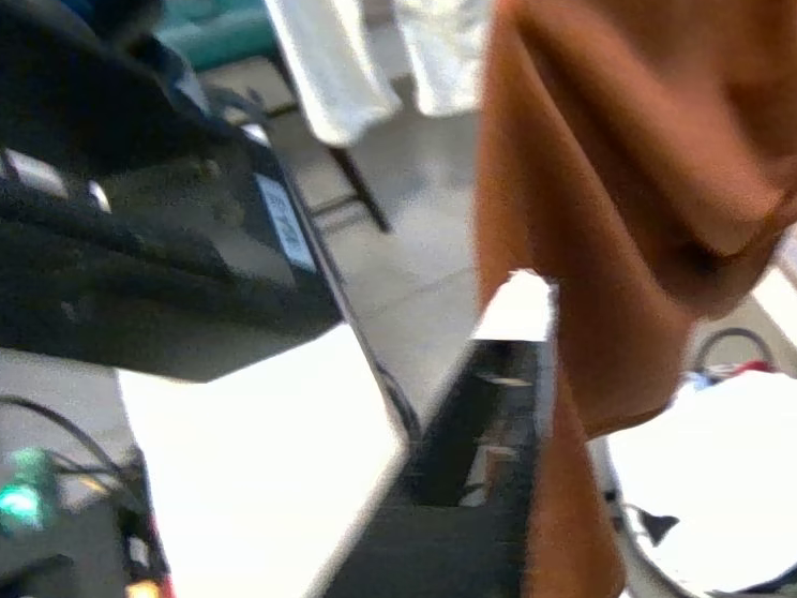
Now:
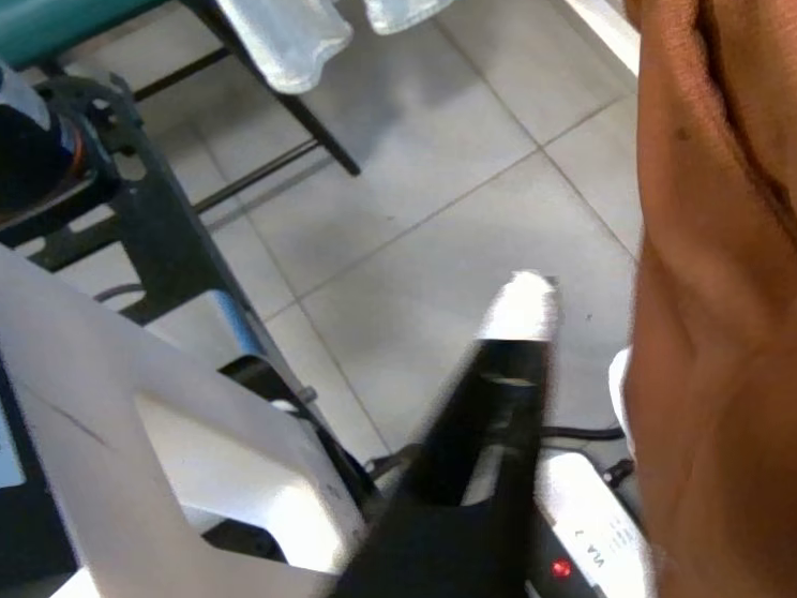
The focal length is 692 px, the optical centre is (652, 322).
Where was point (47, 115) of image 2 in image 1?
[207, 108]
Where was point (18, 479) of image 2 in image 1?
[305, 272]
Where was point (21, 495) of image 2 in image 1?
[308, 281]
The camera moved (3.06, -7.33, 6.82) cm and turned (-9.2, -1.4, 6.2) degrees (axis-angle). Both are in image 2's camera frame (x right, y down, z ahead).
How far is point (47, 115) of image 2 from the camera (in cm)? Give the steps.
Match in image 1: (207, 108)
Lens distortion: too large to triangulate
Depth ≈ 42.3 cm
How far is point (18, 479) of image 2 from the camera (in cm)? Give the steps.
Match in image 1: (305, 272)
Lens distortion: too large to triangulate
Depth ≈ 14.8 cm
